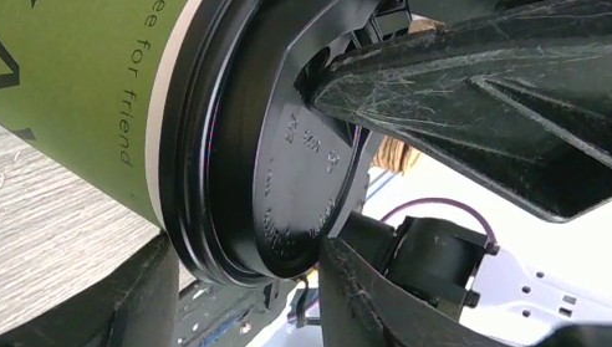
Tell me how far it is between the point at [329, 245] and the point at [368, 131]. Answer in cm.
approximately 3.8 cm
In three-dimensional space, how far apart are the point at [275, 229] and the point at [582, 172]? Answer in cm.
approximately 8.1 cm
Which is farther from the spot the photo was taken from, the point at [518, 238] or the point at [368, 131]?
the point at [518, 238]
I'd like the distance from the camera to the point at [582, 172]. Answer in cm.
approximately 14.4 cm
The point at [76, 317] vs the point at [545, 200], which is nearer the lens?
the point at [76, 317]
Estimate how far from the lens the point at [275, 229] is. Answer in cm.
approximately 12.4 cm
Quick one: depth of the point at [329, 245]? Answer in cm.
approximately 13.7 cm
